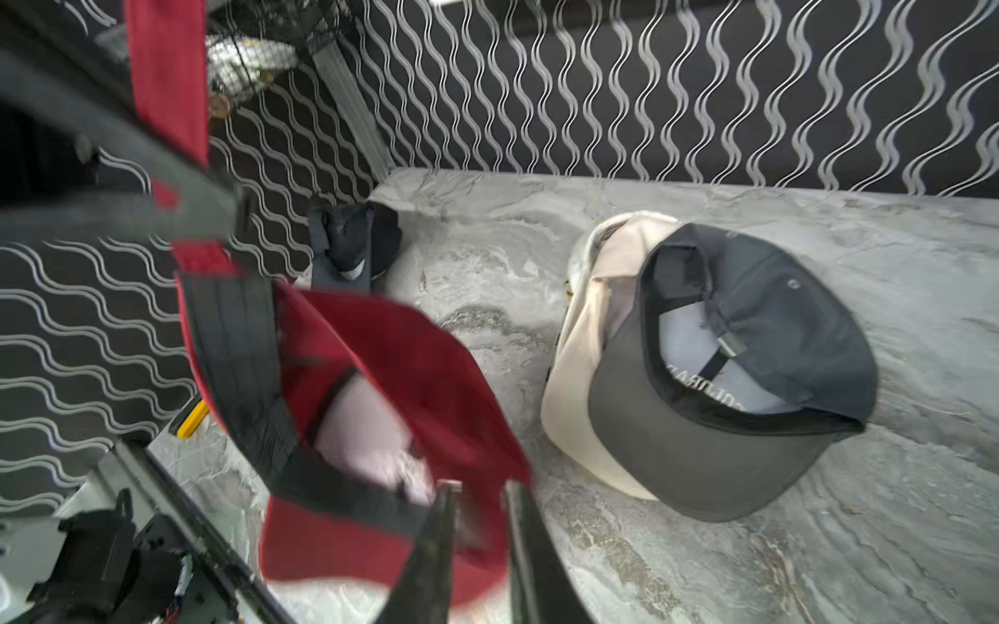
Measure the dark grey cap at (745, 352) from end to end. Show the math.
Real size ≈ 23.2 cm
Edge pixels: (630, 472), (816, 279)
Apparent size = √((816 − 630)² + (472 − 279)²) = 268 px
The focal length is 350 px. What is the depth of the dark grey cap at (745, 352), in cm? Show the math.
Distance from the camera = focal length × real size ÷ apparent size = 350 × 23.2 ÷ 268 = 30.3 cm
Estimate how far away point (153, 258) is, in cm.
56.4
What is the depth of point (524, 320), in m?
0.497
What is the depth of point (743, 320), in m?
0.339
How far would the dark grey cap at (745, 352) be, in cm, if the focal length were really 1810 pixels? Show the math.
Distance from the camera = focal length × real size ÷ apparent size = 1810 × 23.2 ÷ 268 = 156.7 cm
